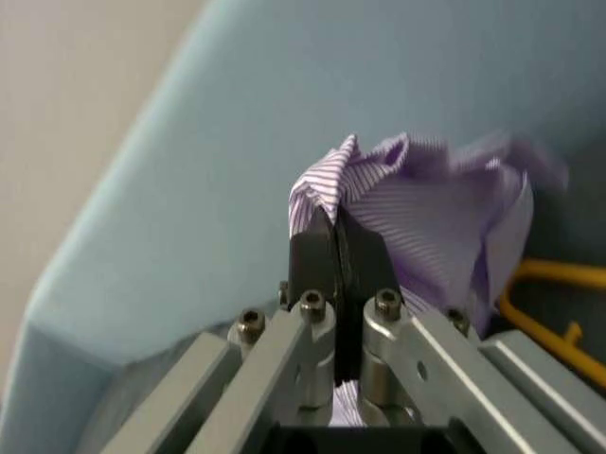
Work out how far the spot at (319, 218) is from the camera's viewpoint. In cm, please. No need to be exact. 14 centimetres
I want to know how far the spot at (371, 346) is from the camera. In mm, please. 95 millimetres
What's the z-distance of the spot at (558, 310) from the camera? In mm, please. 265 millimetres
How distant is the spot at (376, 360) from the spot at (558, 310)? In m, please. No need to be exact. 0.26 metres
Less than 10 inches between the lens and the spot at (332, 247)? yes
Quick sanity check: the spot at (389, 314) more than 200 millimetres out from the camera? no
